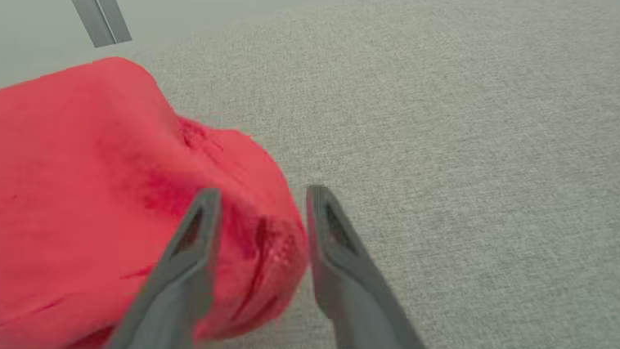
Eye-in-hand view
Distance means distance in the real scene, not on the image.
Going straight from the point at [603, 156] to the point at [4, 40] covers 86.7cm.
From the viewpoint of this photo, the point at [4, 40] is 66.3cm away.
Measured from the camera, the point at [469, 1] is 36.8cm away.
